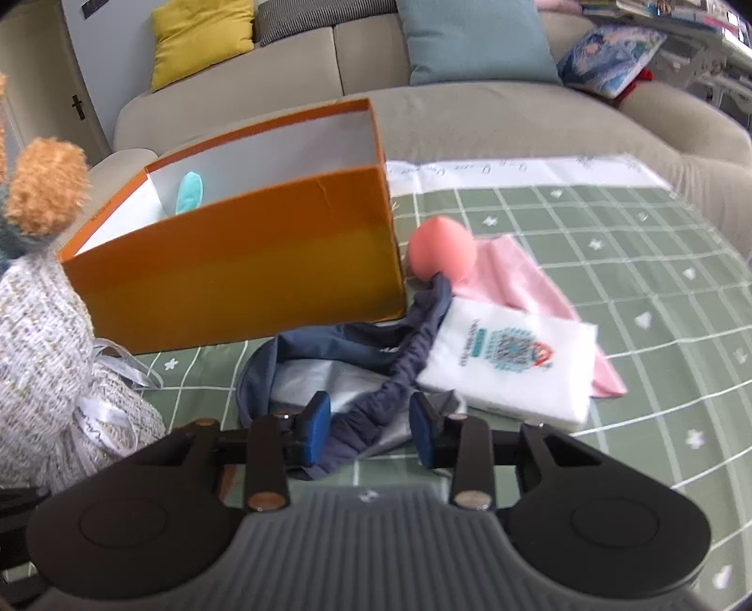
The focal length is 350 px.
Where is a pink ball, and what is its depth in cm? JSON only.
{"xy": [441, 252], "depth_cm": 23.5}
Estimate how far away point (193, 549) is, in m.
0.042
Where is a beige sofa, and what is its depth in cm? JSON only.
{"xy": [470, 113], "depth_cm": 54.2}
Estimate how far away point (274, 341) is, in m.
0.191
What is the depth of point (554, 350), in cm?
18.1
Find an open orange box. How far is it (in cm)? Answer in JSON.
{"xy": [245, 254], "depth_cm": 19.9}
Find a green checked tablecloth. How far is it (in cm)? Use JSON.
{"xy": [634, 292], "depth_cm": 22.1}
